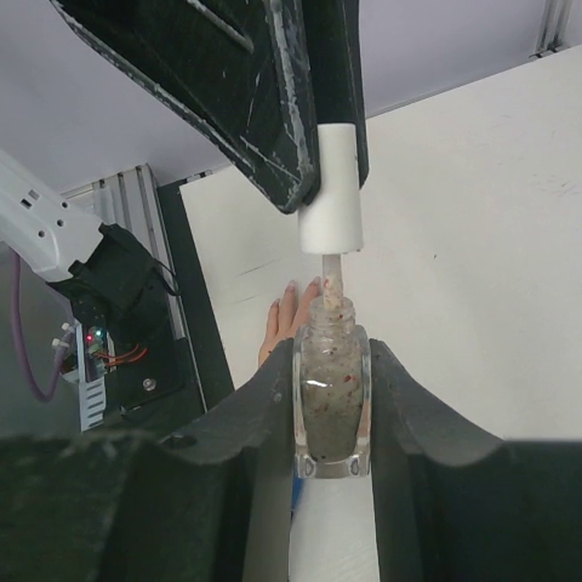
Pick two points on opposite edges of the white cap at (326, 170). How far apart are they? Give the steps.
Real span: about 3.0 cm
Endpoints: (323, 124), (332, 253)
Span in pixels = sqrt((332 - 323)^2 + (253 - 124)^2) = 129 px
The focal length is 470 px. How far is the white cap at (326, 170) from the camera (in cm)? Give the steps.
Distance = focal length * real span / span in pixels = 470 * 3.0 / 129 = 10.9 cm
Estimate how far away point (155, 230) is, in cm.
65.6
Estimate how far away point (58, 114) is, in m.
0.648
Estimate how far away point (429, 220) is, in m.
0.611
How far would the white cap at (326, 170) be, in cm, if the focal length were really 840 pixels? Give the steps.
Distance = focal length * real span / span in pixels = 840 * 3.0 / 129 = 19.5 cm
